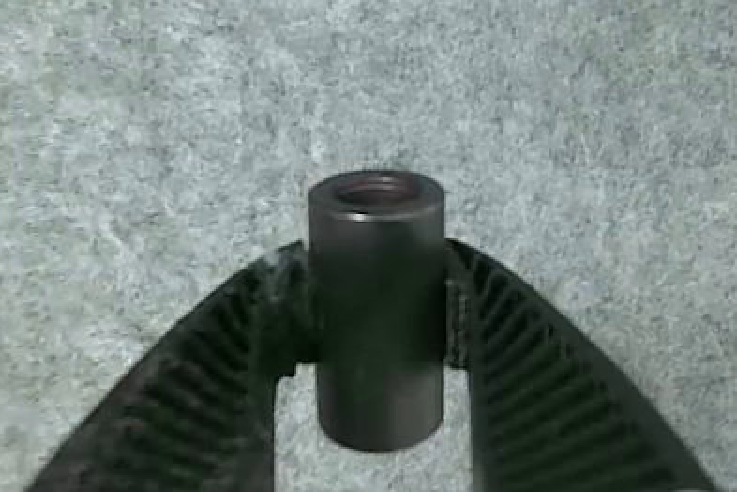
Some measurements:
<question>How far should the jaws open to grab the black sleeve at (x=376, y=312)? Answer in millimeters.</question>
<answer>21</answer>
